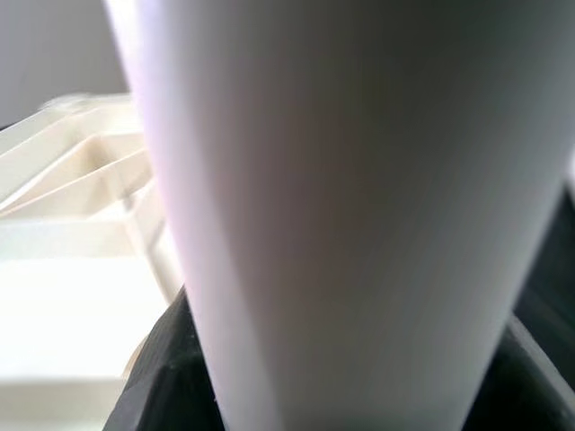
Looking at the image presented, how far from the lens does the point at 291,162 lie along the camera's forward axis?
44 mm

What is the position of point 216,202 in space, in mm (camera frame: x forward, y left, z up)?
(51, 10, 1)

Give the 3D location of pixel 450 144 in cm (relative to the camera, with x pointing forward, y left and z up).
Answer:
(4.2, -1.9, 0.8)

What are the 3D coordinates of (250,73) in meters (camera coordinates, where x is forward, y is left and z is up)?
(0.042, 0.004, 0.016)

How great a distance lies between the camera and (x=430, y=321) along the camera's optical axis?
53mm

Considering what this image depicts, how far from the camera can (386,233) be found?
46 millimetres

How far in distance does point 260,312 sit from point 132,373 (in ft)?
0.082

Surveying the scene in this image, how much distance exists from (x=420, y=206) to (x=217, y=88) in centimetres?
2.9

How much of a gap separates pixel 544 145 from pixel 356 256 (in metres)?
0.027

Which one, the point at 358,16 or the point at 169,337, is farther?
the point at 169,337

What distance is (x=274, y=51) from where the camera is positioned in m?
0.040

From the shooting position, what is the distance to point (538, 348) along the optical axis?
0.061 meters

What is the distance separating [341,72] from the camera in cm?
3.9

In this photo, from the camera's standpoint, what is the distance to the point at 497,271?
53 millimetres

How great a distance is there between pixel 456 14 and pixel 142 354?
0.067 m

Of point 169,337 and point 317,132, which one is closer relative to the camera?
point 317,132

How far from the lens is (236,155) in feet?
0.152

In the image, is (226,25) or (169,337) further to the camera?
(169,337)

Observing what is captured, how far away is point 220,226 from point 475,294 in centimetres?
3.9

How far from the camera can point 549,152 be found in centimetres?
4.7

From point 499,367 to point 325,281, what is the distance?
0.038 m
